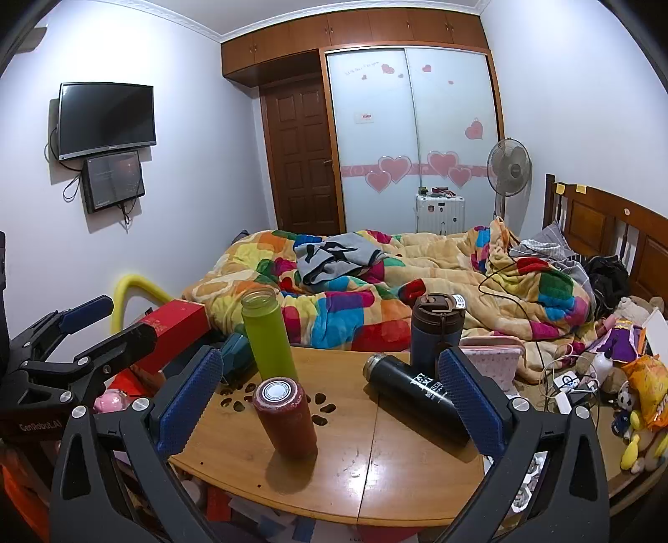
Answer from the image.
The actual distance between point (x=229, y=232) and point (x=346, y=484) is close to 7.6 ft.
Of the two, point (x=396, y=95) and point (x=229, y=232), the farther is point (x=229, y=232).
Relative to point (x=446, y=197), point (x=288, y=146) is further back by 3.4 ft.
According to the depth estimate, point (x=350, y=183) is 7.2 ft from the camera.
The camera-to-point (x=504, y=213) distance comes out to 6.3 ft.
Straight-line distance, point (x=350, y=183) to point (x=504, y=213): 4.8 ft.
